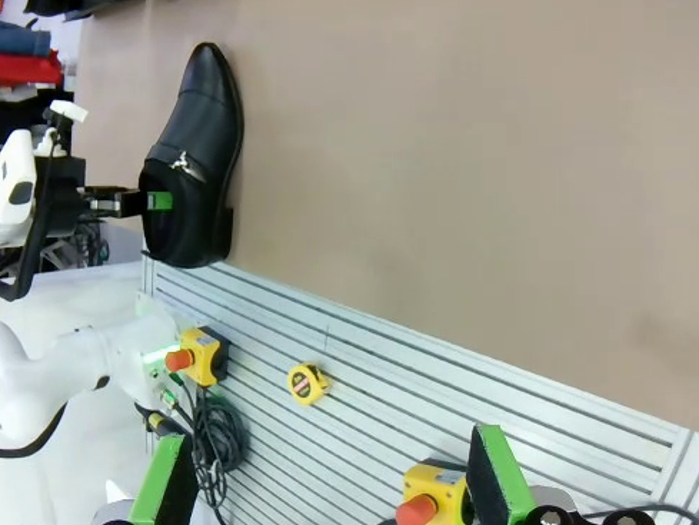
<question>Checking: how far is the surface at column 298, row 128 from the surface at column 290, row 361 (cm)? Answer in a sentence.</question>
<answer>The direct distance between the surface at column 298, row 128 and the surface at column 290, row 361 works out to 38.7 centimetres.</answer>
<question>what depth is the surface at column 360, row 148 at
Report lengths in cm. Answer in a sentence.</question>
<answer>From the viewpoint of this photo, the surface at column 360, row 148 is 48.7 centimetres away.</answer>
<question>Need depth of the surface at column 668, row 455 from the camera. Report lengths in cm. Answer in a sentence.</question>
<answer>Looking through the camera, the surface at column 668, row 455 is about 44.0 centimetres away.</answer>
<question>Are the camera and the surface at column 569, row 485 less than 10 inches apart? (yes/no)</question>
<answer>no</answer>
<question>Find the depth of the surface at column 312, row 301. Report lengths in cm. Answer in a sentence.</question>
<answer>The surface at column 312, row 301 appears at a camera distance of 74.2 centimetres.</answer>
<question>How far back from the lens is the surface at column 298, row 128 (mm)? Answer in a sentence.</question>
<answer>In camera coordinates, the surface at column 298, row 128 has a depth of 536 millimetres.</answer>
